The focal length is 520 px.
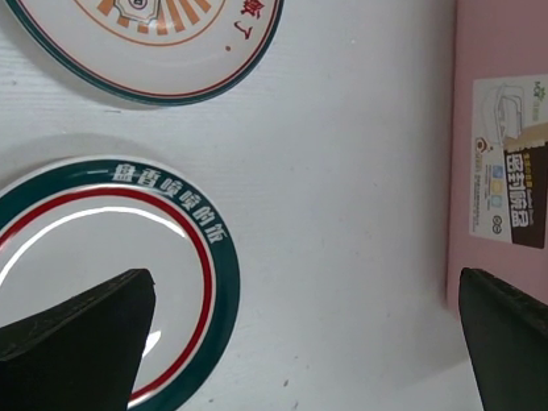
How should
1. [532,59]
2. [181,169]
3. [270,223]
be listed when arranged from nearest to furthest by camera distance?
[181,169] < [270,223] < [532,59]

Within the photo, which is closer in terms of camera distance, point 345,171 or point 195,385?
point 195,385

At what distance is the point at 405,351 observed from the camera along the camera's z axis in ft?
1.692

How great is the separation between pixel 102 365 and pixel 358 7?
374 millimetres

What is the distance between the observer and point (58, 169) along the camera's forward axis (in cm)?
28.8

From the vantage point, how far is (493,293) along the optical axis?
4.58 inches

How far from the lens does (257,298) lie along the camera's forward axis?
15.54 inches

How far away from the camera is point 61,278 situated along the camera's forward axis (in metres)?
0.305

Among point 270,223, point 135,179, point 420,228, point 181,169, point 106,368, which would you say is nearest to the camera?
point 106,368

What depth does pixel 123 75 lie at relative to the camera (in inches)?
12.03

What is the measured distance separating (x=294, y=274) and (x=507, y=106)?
0.792ft

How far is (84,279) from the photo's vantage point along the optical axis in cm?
31.3

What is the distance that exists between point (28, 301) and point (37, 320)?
21.0cm

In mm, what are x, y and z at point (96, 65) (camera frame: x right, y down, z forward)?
(-97, -77, 296)

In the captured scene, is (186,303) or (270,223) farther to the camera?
(270,223)

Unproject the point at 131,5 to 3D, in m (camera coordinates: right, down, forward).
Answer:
(-0.082, -0.116, 0.311)

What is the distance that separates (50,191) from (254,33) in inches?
6.49

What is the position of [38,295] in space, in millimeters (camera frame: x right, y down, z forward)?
(-131, 51, 299)

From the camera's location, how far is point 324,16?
1.311 ft

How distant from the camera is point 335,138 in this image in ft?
1.385

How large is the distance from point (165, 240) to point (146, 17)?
0.136 m

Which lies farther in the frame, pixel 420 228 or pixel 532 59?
pixel 420 228
